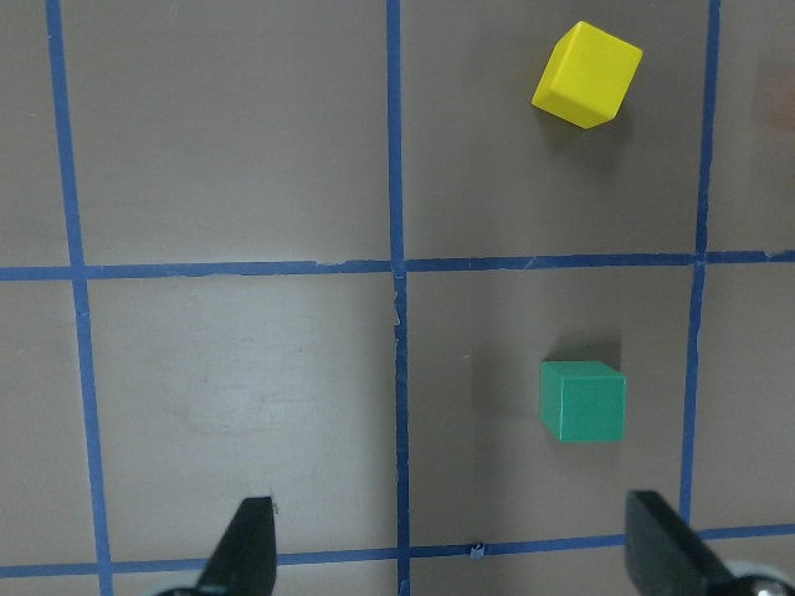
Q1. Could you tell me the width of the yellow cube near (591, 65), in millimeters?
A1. 58 mm.

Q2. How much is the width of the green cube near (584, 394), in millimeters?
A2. 63 mm.

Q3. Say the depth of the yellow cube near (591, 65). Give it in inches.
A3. 15.2 in.

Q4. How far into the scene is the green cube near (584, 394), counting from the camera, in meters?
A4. 0.418 m.

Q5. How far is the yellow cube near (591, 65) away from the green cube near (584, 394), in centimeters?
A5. 22.8 cm.

